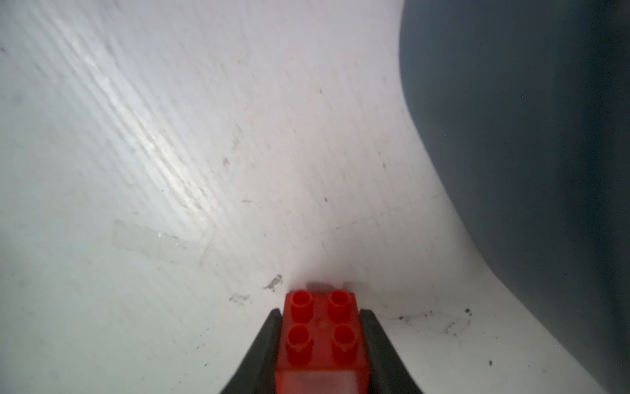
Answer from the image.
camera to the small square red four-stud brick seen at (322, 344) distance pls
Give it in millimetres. Around 76 millimetres.
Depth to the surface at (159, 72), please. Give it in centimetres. Close to 6.9 centimetres.
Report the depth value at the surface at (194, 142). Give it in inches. I'd say 3.0 inches.
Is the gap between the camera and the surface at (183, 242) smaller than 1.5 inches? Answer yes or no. No.
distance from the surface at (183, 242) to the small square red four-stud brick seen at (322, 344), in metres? They're about 0.065 metres apart.
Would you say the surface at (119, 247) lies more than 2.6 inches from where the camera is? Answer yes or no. Yes.
